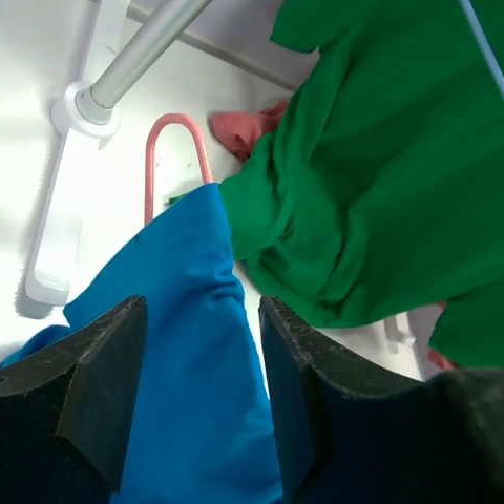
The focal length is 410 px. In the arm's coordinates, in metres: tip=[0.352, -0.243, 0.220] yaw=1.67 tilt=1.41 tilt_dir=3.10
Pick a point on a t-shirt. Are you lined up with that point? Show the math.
T-shirt: at (394, 196)
Spot straight below the gripper: (27, 382)
Gap right in the image: about 0.327 m
Gap up in the image: about 0.225 m
Image right, in the arm's axes = (cos(yaw), sin(yaw)) = (cos(1.67), sin(1.67)) = (-0.099, 0.995)
Image up, in the arm's axes = (-sin(yaw), cos(yaw)) = (-0.995, -0.099)
Move = gap right * image right + gap up * image up = 0.327 * (-0.099, 0.995) + 0.225 * (-0.995, -0.099) = (-0.256, 0.303) m
Goal = tip + move = (0.352, -0.243) + (-0.256, 0.303) = (0.096, 0.060) m
Length of the move = sqrt((-0.256)^2 + 0.303^2) = 0.397 m
Lined up (within 0.02 m)? 0.397 >= 0.02, so no
